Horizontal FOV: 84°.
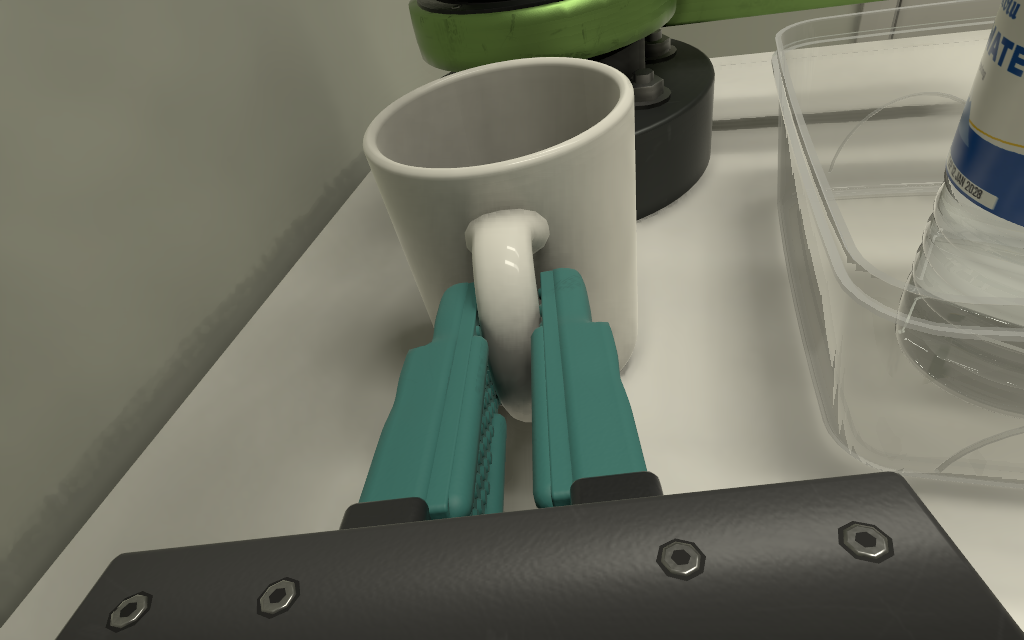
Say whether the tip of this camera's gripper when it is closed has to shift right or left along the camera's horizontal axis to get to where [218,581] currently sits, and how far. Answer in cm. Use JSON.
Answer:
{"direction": "left", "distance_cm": 3.6}

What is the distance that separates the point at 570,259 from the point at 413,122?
76 mm

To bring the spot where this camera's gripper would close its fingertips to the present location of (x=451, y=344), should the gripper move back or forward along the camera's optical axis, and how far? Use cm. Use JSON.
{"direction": "back", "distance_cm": 3.3}

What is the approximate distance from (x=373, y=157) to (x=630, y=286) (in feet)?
0.295

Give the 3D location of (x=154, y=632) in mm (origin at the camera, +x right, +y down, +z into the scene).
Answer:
(-38, 34, 61)

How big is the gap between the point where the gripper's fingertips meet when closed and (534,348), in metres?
0.038

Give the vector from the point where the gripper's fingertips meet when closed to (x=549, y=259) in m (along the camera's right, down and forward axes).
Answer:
(0.008, -0.017, 0.003)

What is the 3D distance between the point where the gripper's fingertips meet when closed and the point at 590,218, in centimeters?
3.4

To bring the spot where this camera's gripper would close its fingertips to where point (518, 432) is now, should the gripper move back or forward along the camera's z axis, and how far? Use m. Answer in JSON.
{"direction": "forward", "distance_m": 0.046}

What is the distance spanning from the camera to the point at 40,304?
205 millimetres

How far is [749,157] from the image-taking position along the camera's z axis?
0.309m

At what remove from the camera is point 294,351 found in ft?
0.837

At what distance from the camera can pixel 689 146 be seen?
277 mm

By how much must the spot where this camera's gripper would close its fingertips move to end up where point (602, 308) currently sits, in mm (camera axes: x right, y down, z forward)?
(26, -4, 24)

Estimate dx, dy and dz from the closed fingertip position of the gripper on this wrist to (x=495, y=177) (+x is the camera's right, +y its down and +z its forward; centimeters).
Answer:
(-0.6, -3.5, -1.5)

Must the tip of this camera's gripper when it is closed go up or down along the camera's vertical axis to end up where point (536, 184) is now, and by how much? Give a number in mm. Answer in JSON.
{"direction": "up", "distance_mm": 34}

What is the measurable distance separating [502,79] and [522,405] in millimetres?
118

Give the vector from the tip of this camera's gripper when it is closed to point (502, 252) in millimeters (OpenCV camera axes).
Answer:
(-4, -16, -24)

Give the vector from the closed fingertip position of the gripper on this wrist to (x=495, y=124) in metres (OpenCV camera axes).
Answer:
(-0.008, -0.071, 0.053)

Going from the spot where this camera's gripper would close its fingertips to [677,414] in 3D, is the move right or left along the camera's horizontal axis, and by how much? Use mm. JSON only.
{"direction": "right", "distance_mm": 54}
